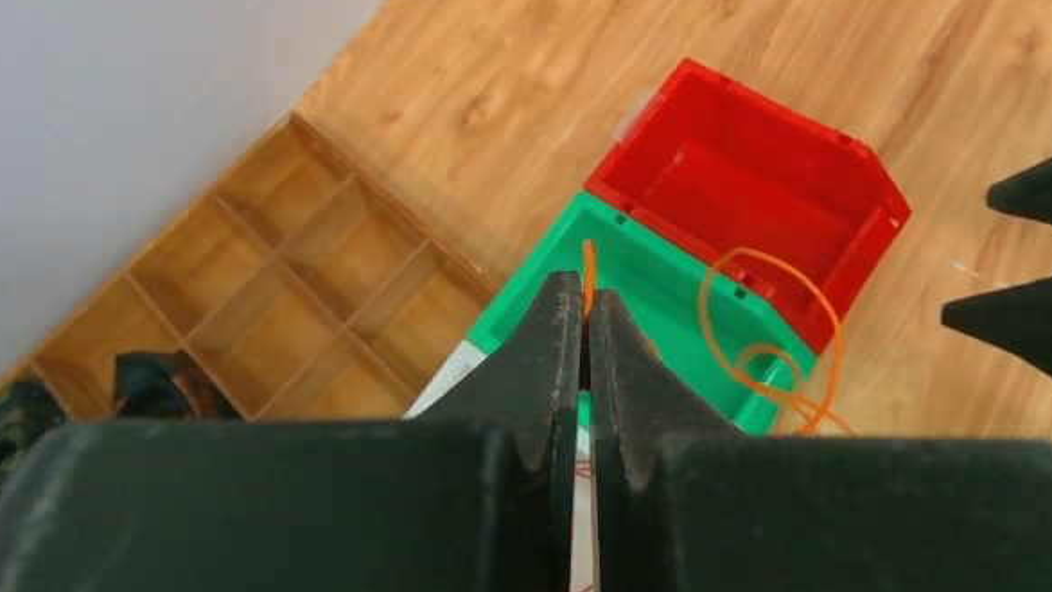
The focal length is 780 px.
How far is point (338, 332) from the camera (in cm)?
52.2
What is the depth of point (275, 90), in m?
0.649
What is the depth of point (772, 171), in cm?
55.9
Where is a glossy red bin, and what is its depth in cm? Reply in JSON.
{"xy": [731, 173], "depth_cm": 57.8}
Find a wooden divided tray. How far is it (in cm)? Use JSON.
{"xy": [298, 284], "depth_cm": 54.3}
